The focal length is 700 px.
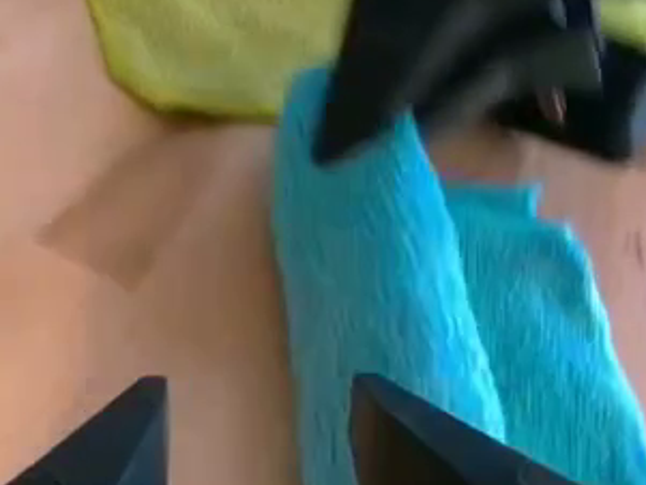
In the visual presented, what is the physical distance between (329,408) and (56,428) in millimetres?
65

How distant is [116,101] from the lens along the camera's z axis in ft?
0.752

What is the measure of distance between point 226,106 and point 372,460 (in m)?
0.172

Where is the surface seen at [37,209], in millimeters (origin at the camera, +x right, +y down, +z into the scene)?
(-82, -10, 190)

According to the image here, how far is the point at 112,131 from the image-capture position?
220 millimetres

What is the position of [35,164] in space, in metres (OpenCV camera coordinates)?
(-0.086, -0.024, 0.199)

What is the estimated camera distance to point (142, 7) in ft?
0.840

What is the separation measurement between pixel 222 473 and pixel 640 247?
200mm

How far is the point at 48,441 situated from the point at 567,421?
0.140 m

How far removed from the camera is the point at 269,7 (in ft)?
0.889

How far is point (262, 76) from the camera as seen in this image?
0.256 m

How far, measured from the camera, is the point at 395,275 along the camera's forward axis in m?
0.171

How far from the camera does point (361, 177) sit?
0.608 feet

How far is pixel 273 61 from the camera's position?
0.261m

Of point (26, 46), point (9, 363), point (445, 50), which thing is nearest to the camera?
point (9, 363)

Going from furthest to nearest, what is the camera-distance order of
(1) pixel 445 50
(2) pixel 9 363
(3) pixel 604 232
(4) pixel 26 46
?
(3) pixel 604 232 → (4) pixel 26 46 → (1) pixel 445 50 → (2) pixel 9 363

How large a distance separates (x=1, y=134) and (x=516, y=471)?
7.13 inches

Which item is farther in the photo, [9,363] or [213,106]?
[213,106]

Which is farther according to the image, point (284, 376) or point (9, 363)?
point (284, 376)

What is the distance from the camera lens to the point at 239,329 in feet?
0.640

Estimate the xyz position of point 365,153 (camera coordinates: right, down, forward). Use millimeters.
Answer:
(10, -23, 188)

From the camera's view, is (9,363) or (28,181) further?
(28,181)

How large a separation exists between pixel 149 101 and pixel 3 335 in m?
0.104
